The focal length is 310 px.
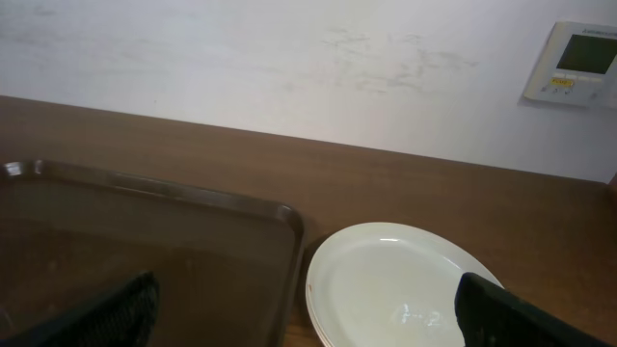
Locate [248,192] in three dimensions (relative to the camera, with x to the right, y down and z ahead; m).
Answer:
(-0.081, 0.028, 0.442)

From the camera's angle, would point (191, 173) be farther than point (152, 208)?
Yes

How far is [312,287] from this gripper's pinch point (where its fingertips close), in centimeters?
20.1

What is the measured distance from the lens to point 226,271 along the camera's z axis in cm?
31.0

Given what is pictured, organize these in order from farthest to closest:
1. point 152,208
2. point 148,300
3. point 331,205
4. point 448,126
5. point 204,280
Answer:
point 448,126, point 331,205, point 152,208, point 204,280, point 148,300

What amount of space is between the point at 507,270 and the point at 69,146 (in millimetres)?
645

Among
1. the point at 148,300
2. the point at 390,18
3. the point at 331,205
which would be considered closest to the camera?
the point at 148,300

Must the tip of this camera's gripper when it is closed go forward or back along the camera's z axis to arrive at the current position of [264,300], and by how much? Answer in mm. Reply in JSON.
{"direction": "forward", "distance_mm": 191}

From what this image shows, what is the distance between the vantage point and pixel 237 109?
2.008 ft

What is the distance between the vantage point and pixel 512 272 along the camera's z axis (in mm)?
359

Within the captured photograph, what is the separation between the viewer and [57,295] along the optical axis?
10.41 inches

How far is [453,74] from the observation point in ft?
1.788

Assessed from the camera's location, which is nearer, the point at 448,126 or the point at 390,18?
the point at 390,18

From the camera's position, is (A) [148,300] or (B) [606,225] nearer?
(A) [148,300]

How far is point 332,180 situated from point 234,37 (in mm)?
306

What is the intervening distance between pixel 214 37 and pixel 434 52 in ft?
1.257

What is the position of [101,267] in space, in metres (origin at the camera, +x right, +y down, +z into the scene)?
(-0.195, 0.091, 0.296)

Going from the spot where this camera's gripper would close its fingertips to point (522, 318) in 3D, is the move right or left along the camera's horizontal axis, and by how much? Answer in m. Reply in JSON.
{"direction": "right", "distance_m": 0.047}

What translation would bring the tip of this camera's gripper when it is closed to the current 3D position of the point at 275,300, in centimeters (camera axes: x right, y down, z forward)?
(-2.8, 8.3, 19.3)

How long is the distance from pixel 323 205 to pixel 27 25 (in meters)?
0.639

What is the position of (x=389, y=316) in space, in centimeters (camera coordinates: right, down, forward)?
(7.7, 13.1, 28.3)

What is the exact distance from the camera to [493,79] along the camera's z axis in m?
0.542

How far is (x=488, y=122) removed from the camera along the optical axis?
0.579 m

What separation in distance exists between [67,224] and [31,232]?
0.102ft

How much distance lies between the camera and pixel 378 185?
0.502m

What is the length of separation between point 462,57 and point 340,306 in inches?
18.37

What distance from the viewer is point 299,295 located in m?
0.297
